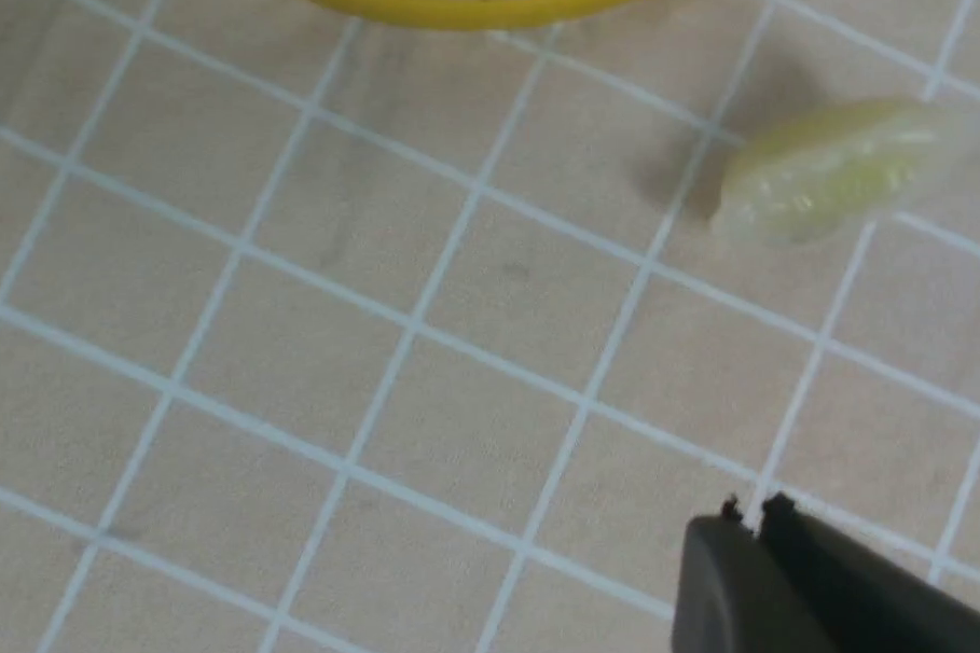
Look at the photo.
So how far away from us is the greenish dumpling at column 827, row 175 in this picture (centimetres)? 24.4 cm.
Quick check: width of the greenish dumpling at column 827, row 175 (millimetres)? 31 mm.
